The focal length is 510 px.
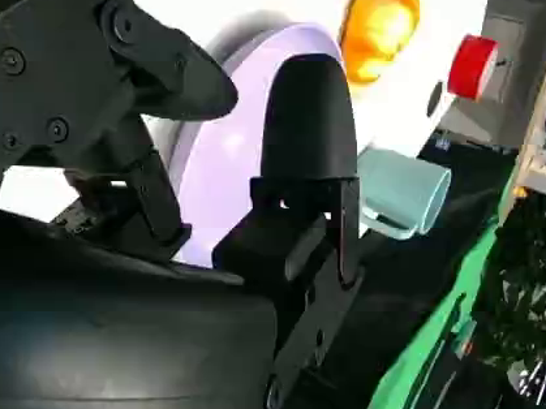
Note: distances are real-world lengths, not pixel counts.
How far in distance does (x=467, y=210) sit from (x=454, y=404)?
259.2 cm

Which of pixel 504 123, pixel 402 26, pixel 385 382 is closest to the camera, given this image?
pixel 402 26

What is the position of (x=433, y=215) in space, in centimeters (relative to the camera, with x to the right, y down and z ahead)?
(18.5, 1.3, 58.6)

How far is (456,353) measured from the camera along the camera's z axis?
5.191 feet

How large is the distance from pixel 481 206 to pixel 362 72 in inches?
32.18

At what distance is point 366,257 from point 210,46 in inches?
33.49

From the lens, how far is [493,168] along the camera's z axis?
1.20m

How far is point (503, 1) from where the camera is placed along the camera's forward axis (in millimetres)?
2121

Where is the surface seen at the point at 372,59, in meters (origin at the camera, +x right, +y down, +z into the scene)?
(0.084, -0.124, 0.430)

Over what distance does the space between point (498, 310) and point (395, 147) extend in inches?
163.54

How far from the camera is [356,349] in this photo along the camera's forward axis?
3.082 ft

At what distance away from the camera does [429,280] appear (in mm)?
1026

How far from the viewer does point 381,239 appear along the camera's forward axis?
3.663ft

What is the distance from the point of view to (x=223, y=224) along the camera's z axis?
0.37 meters

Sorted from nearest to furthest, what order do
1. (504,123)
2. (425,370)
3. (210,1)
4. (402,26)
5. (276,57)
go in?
(210,1) → (276,57) → (402,26) → (425,370) → (504,123)

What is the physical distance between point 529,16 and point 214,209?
220.9 cm

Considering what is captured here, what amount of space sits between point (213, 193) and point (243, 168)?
0.04 meters

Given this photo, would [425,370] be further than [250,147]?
Yes

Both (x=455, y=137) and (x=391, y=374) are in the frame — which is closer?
(x=391, y=374)

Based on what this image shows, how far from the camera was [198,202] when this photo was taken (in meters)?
0.34

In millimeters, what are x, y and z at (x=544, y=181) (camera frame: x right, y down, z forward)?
(1424, -121, 2638)

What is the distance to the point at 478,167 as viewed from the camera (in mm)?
1204

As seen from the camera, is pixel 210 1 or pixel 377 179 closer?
pixel 210 1
